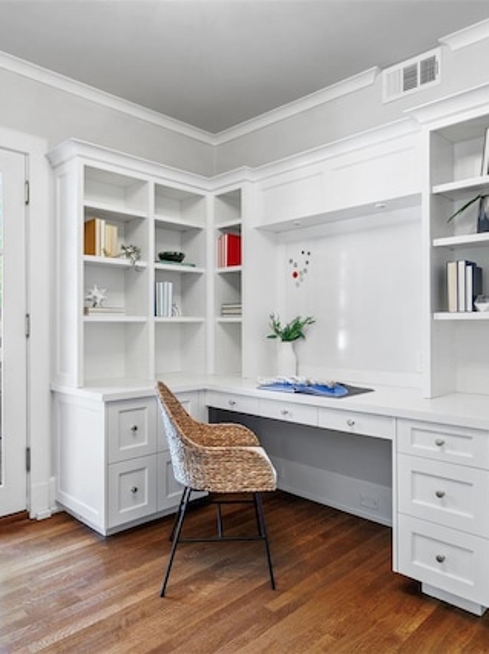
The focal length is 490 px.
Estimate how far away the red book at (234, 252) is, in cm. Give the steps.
Edge pixels: (233, 233), (233, 267)
Physical size: about 24.3 cm
Apparent size = 267 - 233 = 34 px
Depth = focal length * physical size / apparent size = 490 * 24.3 / 34 = 350.2 cm
